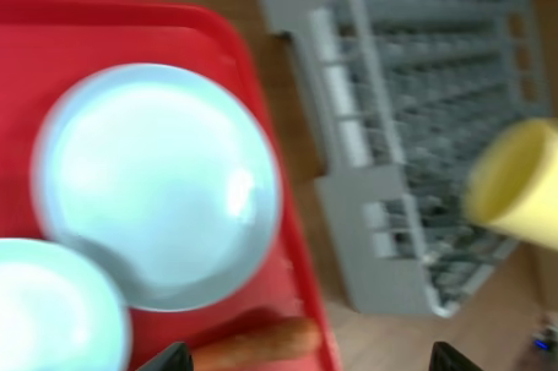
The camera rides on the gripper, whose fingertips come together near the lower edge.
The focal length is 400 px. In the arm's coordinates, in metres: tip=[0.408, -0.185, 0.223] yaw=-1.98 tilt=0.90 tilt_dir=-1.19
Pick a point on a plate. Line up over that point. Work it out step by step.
Plate: pixel (157, 197)
Where the gripper would land: (95, 306)
Gap right in the picture ≈ 0.045 m
Gap up in the picture ≈ 0.078 m
Picture right, in the arm's axes = (cos(yaw), sin(yaw)) = (cos(-1.98), sin(-1.98)) = (-0.398, -0.917)
Picture up, in the arm's axes = (-sin(yaw), cos(yaw)) = (0.917, -0.398)
Move = gap right × picture right + gap up × picture up = 0.045 × (-0.398, -0.917) + 0.078 × (0.917, -0.398) = (0.054, -0.072) m
Target = tip + move = (0.408, -0.185) + (0.054, -0.072) = (0.462, -0.257) m
Length of the move = √(0.054² + (-0.072)²) = 0.090 m
Lined up already (within 0.02 m)? 0.090 ≥ 0.02, so no
